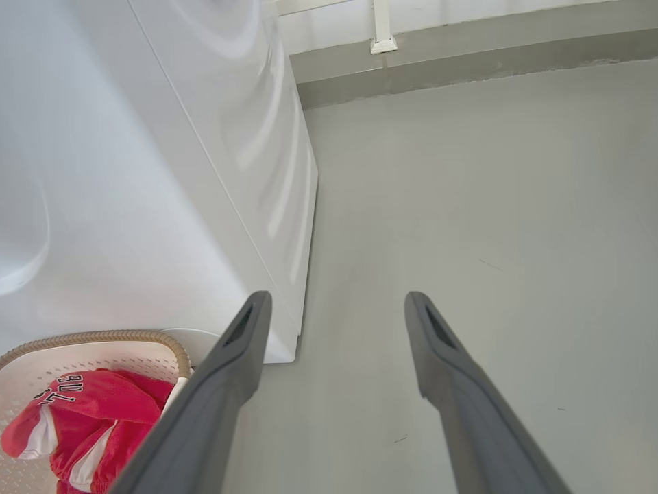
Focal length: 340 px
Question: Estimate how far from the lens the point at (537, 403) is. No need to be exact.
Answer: around 37 centimeters

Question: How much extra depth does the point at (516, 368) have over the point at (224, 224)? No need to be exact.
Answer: around 12 centimeters

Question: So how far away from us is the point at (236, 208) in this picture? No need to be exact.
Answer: around 30 centimeters

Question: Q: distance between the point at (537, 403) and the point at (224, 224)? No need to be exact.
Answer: around 38 centimeters

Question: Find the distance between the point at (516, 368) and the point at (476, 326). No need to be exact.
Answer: around 7 centimeters

